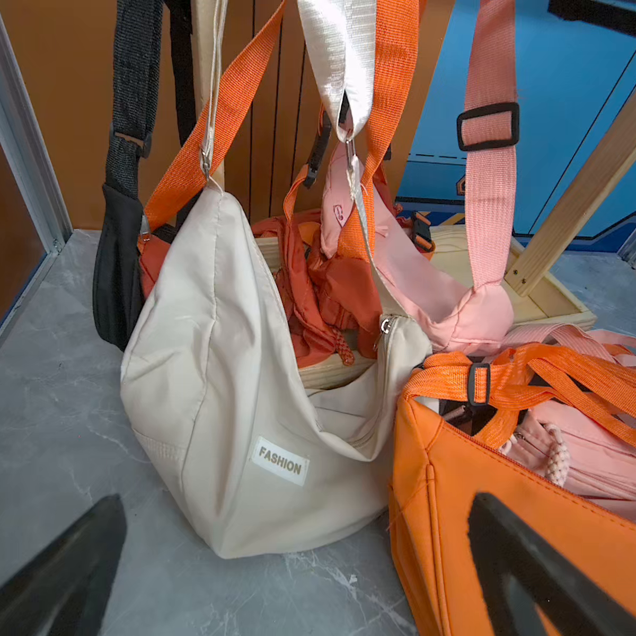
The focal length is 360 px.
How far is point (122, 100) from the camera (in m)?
0.23
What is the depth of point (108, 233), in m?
0.29
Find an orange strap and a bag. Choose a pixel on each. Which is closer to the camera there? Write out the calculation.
Orange strap: at (181, 184), depth ≈ 29.9 cm
Bag: at (270, 456), depth ≈ 34.1 cm
Comparison: 29.9 < 34.1
Answer: orange strap
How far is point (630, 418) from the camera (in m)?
0.38
